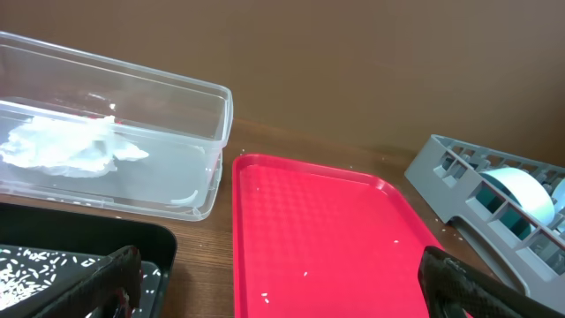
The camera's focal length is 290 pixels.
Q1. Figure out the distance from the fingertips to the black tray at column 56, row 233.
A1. ~0.249 m

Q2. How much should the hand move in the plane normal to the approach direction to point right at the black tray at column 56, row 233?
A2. 0.196 m left / 0.093 m down

